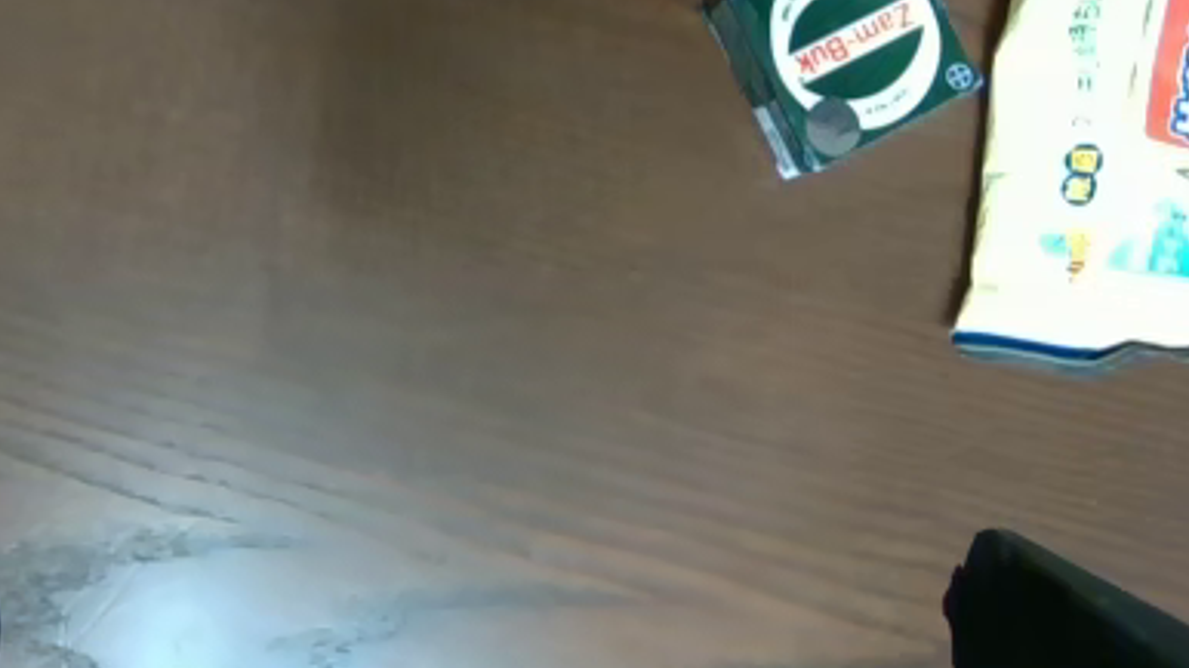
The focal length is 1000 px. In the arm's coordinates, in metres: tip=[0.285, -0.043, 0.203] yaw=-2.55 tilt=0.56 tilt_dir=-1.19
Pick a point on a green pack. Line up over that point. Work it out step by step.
Green pack: pixel (836, 32)
Going straight down, the gripper lands at: (366, 409)
Offset right in the picture ≈ 0.139 m
Offset up in the picture ≈ 0.117 m
Picture right, in the arm's axes = (cos(yaw), sin(yaw)) = (cos(-2.55), sin(-2.55)) = (-0.830, -0.558)
Picture up, in the arm's axes = (-sin(yaw), cos(yaw)) = (0.558, -0.830)
Move = offset right × picture right + offset up × picture up = 0.139 × (-0.830, -0.558) + 0.117 × (0.558, -0.830) = (-0.050, -0.175) m
Target = tip + move = (0.285, -0.043) + (-0.050, -0.175) = (0.235, -0.218) m
Distance to move = √((-0.050)² + (-0.175)²) = 0.182 m
Lined up already (within 0.02 m)? 0.182 ≥ 0.02, so no
